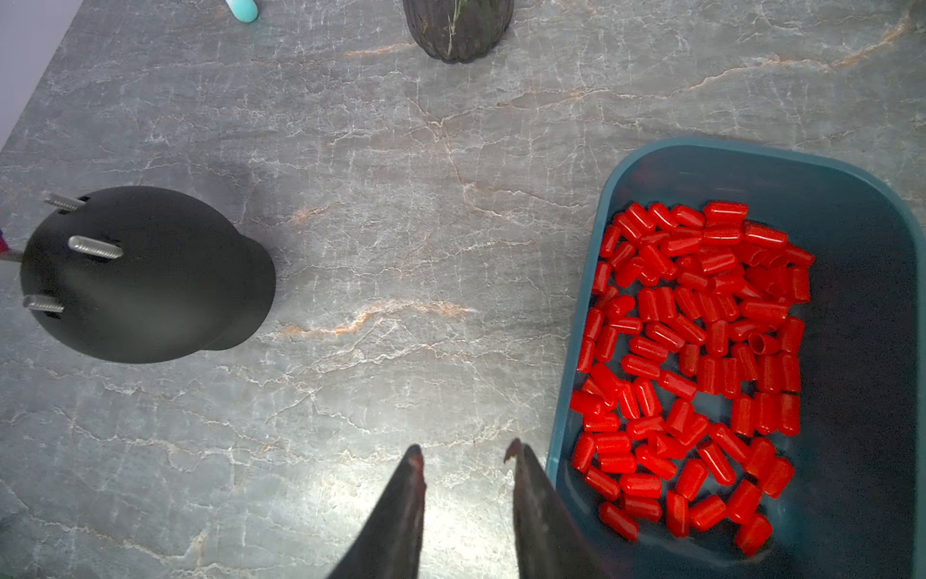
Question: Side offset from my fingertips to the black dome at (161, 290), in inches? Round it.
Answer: Approximately 7 in left.

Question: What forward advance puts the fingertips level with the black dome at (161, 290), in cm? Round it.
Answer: The black dome at (161, 290): 11 cm.

